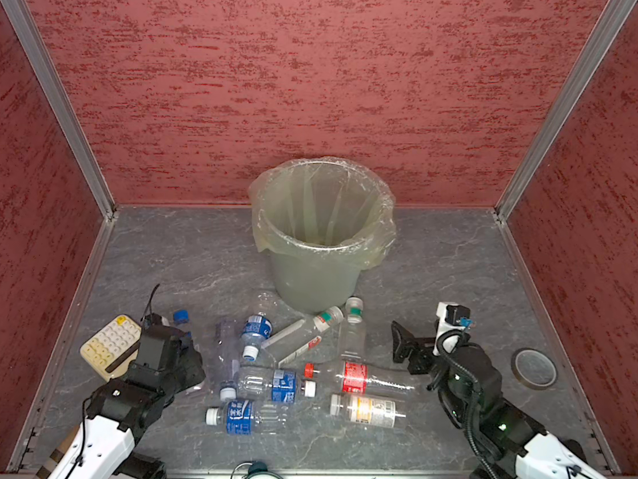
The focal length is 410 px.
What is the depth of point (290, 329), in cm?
94.5
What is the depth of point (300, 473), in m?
0.805
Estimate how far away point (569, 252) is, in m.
0.994
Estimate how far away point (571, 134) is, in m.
0.984
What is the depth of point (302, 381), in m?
0.864
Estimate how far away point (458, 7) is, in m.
0.827
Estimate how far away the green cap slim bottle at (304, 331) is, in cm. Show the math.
Edges: (266, 352), (341, 310)
Physical size ≈ 20.0 cm
Size in the image = √((341 - 266)² + (352 - 310)²) = 86 px
Distance = focal length × physical size / size in the image = 410 × 20.0 / 86 = 95.3 cm
